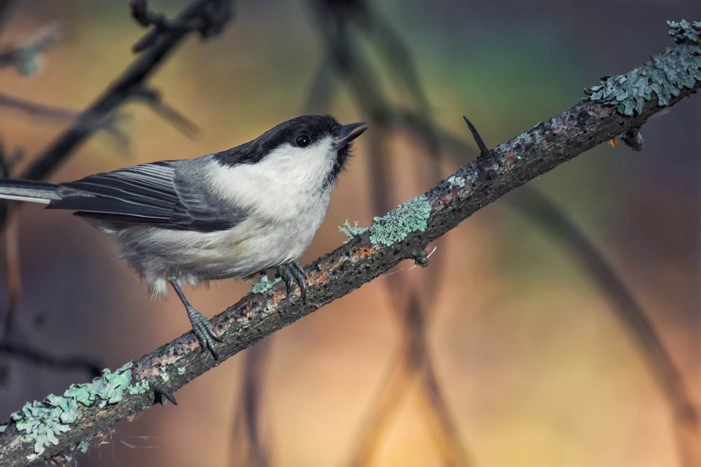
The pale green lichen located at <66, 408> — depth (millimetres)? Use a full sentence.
The camera sees the pale green lichen located at <66, 408> at a depth of 231 millimetres.
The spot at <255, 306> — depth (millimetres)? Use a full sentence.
The camera sees the spot at <255, 306> at a depth of 235 millimetres.
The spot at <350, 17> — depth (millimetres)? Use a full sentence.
The camera sees the spot at <350, 17> at a depth of 337 millimetres.
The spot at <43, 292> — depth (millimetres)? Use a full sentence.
The camera sees the spot at <43, 292> at a depth of 333 millimetres.
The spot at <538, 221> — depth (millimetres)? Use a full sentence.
The camera sees the spot at <538, 221> at a depth of 325 millimetres.
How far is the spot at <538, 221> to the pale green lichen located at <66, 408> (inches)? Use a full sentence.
The straight-line distance between the spot at <538, 221> and the pale green lichen located at <66, 408> is 7.8 inches.
